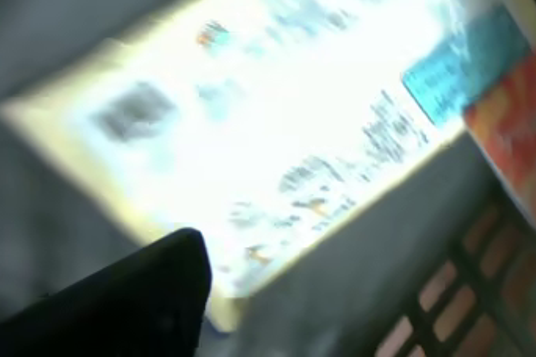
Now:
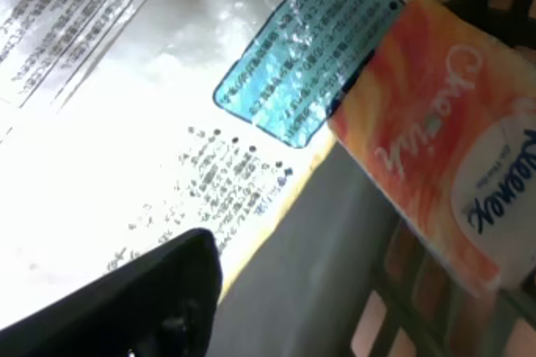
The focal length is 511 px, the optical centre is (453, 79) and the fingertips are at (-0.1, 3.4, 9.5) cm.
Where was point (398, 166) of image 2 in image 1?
[509, 147]
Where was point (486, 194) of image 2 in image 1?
out of view
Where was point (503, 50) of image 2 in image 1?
out of view
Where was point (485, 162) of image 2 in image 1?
out of view
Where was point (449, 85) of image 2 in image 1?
out of view
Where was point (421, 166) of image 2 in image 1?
[524, 149]
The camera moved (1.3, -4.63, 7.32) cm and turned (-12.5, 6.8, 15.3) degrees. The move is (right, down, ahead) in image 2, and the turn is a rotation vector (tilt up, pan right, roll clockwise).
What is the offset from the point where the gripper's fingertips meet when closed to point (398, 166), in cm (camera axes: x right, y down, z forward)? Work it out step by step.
Match in image 1: (509, 147)
Lens distortion: small
With the camera's turn undone = (509, 147) rotated by (12.5, -6.8, -15.3) degrees = (450, 27)
Shift in y = 27 − 166 = -139 px
Pixels from centre = 27 − 79 = -52 px
Depth = (focal length × move down − pixels from centre × move ahead) / shift = (511 × (-4.63) − (-52) × 7.32) / (-139) = (-2365.93 − (-380.64)) / (-139) = -1985.29 / (-139) = 14.3 cm
Right of the camera = (x − centre x) × depth / focal length = (398 − 453) × 14.3 / 511 = -1.5 cm
Down from the camera = (y − centre y) × depth / focal length = (166 − 79) × 14.3 / 511 = 2.4 cm
From the fingertips = (right, down, depth) − fingertips = (-1.5, 2.4, 14.3) − (-0.1, 3.4, 9.5) = (-1.4, -1.0, 4.8) cm
If I closed now, would that point be between the fingertips? no
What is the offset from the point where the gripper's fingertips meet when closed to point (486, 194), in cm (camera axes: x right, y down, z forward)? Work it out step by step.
Match in image 1: out of view, so can't triangulate
Depth by eye ≈ 12.7 cm
Right of the camera = (x − centre x) × depth / focal length = (486 − 453) × 12.7 / 511 = 0.8 cm
Down from the camera = (y − centre y) × depth / focal length = (194 − 79) × 12.7 / 511 = 2.9 cm
From the fingertips = (right, down, depth) − fingertips = (0.8, 2.9, 12.7) − (-0.1, 3.4, 9.5) = (0.9, -0.5, 3.2) cm
If I closed now, would that point be between the fingertips? no
